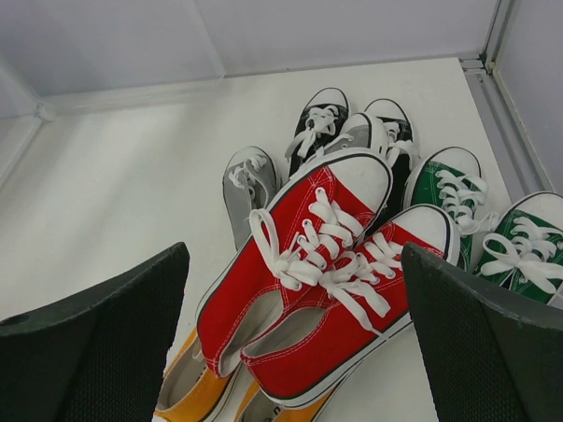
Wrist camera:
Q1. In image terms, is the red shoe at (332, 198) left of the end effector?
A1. no

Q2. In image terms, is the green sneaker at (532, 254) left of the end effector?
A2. no

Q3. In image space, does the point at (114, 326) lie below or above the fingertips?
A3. The point at (114, 326) appears below the fingertips in the photo.

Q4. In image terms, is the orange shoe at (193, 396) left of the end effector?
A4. yes

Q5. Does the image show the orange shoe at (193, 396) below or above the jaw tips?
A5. In the image, the orange shoe at (193, 396) is below the jaw tips.

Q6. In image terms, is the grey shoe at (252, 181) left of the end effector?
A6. yes

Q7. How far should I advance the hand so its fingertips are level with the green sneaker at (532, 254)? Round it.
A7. About 11 cm, forward only.

